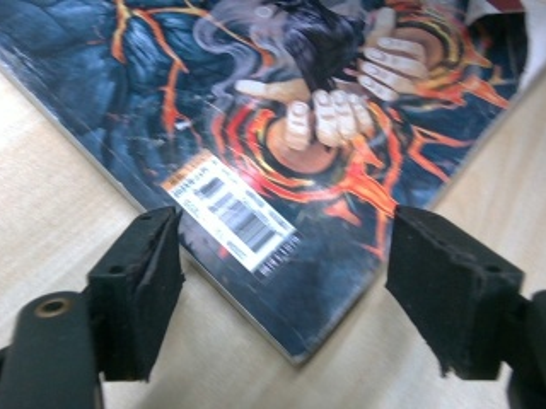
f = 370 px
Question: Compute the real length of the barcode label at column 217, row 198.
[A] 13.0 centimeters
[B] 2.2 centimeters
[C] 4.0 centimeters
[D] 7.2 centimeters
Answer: [C]

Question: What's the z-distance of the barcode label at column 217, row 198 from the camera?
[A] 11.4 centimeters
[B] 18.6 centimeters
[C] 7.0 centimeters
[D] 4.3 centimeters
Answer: [A]

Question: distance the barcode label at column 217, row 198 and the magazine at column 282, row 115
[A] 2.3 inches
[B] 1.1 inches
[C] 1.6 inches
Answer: [C]

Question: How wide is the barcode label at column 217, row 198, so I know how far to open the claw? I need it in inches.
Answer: 0.7 inches.

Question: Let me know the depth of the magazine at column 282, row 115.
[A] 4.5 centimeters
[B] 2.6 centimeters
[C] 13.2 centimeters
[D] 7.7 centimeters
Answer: [C]

